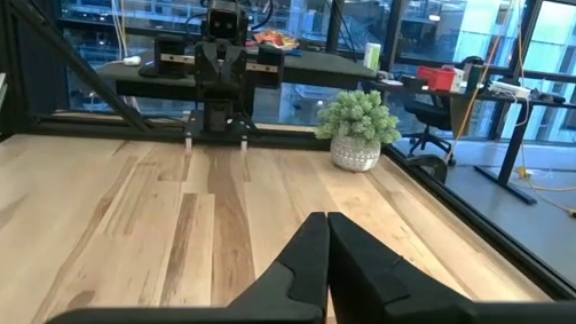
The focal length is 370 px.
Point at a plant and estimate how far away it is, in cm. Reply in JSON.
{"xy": [355, 117], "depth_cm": 63.2}
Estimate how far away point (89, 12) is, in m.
3.193
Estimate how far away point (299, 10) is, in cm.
320.5
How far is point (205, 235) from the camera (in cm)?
43.2
